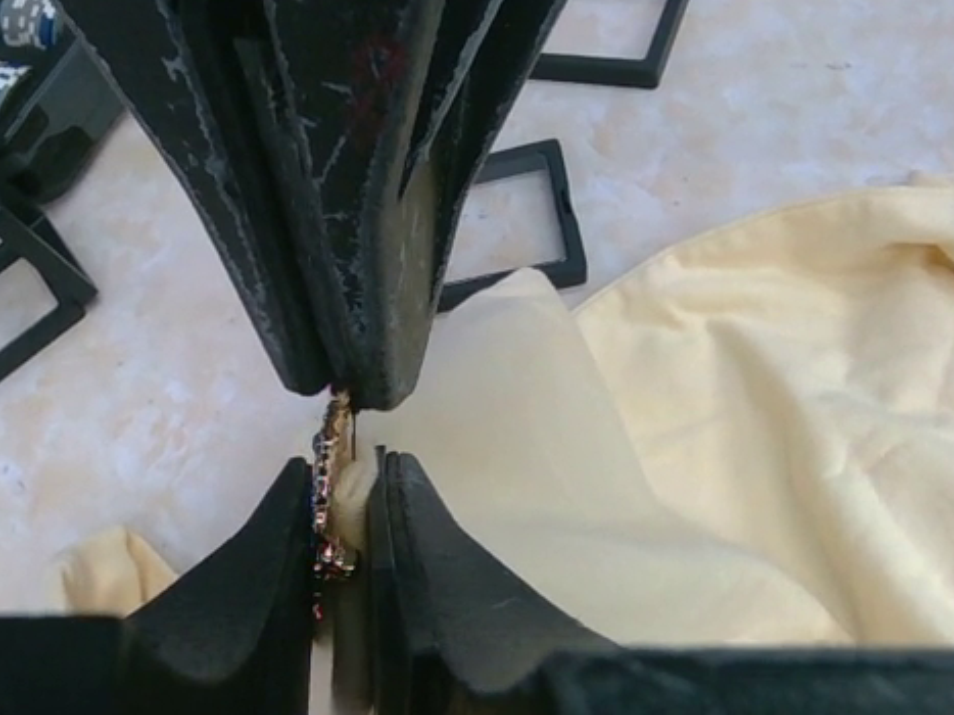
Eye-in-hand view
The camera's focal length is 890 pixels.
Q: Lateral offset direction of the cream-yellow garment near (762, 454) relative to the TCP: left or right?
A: right
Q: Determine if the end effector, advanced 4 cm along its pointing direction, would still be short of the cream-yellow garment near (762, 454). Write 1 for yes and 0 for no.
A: 1
